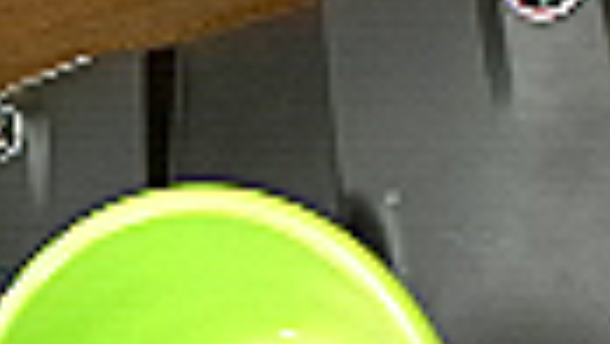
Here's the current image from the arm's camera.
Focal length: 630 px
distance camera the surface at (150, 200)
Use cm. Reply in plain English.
The surface at (150, 200) has a depth from the camera of 14.7 centimetres.
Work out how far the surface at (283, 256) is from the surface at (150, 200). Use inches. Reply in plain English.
A string stretched from the surface at (283, 256) to the surface at (150, 200) would measure 1.5 inches.
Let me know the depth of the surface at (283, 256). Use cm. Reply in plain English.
From the lens, the surface at (283, 256) is about 16.4 centimetres away.
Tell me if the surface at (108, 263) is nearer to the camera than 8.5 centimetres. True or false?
false
